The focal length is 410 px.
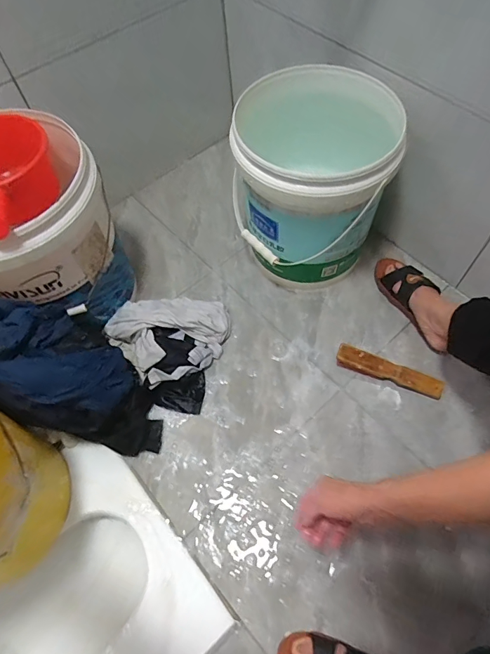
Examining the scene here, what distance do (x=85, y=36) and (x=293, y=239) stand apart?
26.51 inches

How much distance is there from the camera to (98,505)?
2.376ft

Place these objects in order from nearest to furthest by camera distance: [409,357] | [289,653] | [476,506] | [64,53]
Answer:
[476,506] < [289,653] < [409,357] < [64,53]

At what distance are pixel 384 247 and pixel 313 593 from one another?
2.353 ft

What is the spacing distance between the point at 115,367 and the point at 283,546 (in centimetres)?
42.1

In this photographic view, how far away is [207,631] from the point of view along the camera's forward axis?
2.085 feet

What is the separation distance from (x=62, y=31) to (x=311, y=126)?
1.959ft

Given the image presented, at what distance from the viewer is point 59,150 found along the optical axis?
2.353ft

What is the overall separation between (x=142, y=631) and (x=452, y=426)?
63.7 centimetres

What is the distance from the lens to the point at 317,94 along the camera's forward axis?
0.76 m

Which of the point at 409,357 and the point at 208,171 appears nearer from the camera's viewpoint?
the point at 409,357

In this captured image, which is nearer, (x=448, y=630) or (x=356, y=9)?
(x=448, y=630)

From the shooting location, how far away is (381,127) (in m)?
0.75

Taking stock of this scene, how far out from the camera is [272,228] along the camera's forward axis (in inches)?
30.15

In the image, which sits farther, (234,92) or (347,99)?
(234,92)

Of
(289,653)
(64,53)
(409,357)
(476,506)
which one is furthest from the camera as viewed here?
(64,53)

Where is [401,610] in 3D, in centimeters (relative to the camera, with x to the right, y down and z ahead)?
(24.7, 44.7, 62.6)

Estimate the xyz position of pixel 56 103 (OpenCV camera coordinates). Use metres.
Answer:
(-0.445, -0.527, 1.007)

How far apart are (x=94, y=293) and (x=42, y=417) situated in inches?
9.56

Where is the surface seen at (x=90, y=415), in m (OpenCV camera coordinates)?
(-0.252, 0.146, 0.681)

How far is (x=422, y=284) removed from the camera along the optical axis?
0.84 m

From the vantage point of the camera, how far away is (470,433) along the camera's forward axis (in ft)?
2.43

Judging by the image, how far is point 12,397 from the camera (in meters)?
0.63
